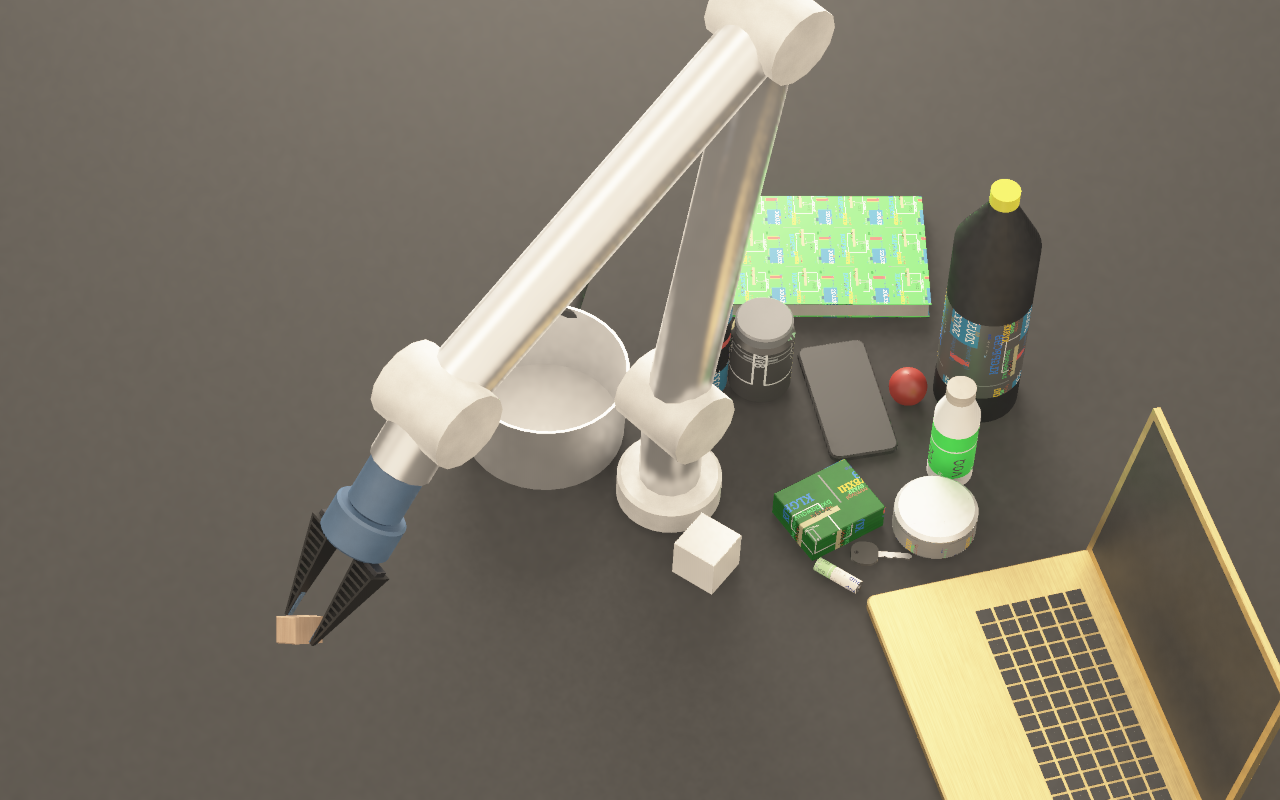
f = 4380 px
The distance between the lens and the phone seen at (847, 400) is 452 cm.
The ball seen at (908, 386) and the cube seen at (706, 553) are 31 cm apart.
Relative to the camera, the cube seen at (706, 553) sits at a depth of 434 cm.
